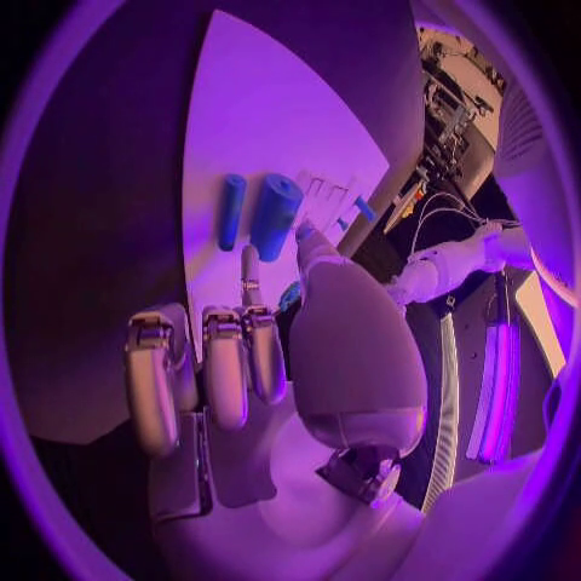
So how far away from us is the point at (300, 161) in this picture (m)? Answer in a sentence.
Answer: Seen from the camera, the point at (300, 161) lies at a depth of 0.132 m.
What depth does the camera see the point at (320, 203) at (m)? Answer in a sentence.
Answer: The range from the camera to the point at (320, 203) is 0.178 m.
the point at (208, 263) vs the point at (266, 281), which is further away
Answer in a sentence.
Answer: Between the point at (208, 263) and the point at (266, 281), the object deeper in the scene is the point at (266, 281).
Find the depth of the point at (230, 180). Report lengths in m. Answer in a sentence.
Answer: In this image, the depth of the point at (230, 180) is roughly 0.092 m.
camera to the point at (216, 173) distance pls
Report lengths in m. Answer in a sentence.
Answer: In camera coordinates, the point at (216, 173) has a depth of 0.091 m.
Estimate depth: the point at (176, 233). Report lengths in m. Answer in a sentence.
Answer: By my estimate, the point at (176, 233) is 0.101 m from the camera.
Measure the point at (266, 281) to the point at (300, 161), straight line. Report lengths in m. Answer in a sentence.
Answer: The straight-line distance between the point at (266, 281) and the point at (300, 161) is 0.166 m.
